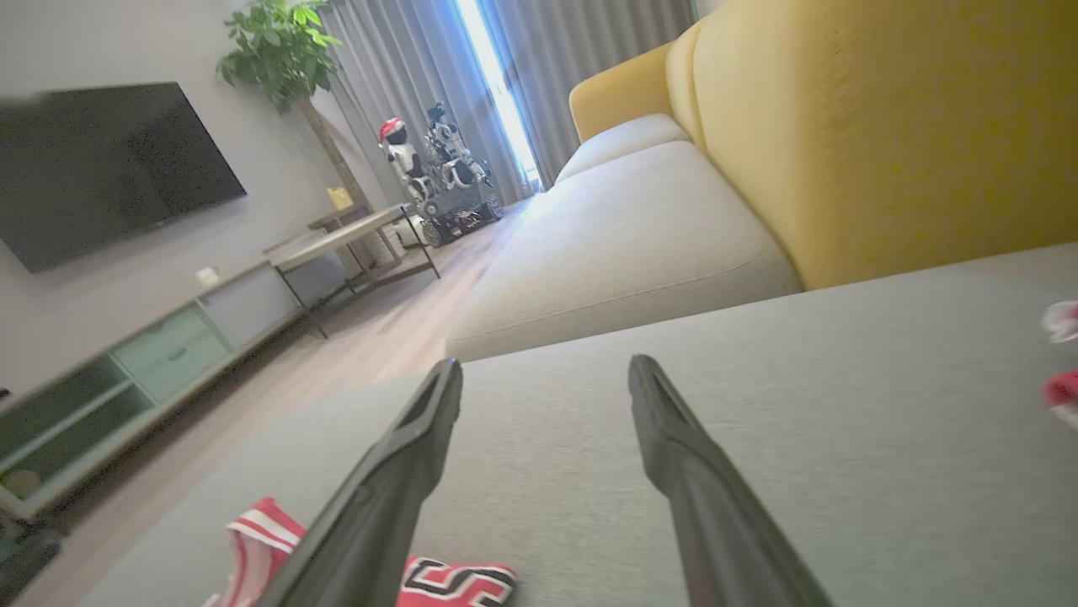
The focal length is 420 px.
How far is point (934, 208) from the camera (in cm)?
40.7
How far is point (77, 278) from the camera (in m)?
1.846
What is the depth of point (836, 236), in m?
0.466
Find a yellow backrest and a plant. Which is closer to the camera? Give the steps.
Yellow backrest: pixel (885, 110), depth ≈ 37.9 cm
Plant: pixel (282, 61), depth ≈ 280.8 cm
Comparison: 37.9 < 280.8
Closer: yellow backrest
